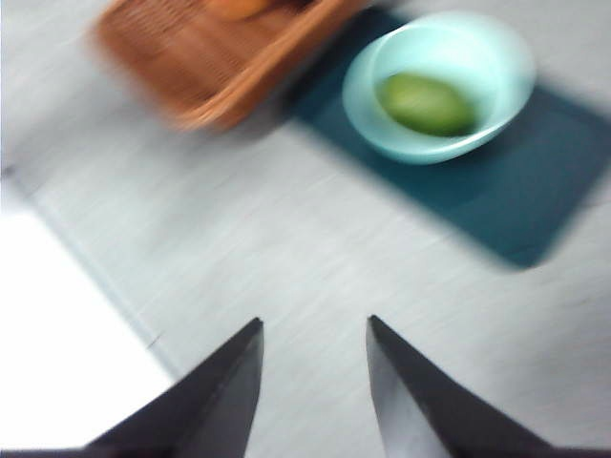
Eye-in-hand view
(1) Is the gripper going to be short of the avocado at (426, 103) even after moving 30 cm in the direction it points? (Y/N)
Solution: N.
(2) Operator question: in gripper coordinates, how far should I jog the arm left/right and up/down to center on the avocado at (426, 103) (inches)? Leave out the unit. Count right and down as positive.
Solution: [3.4, -1.6]
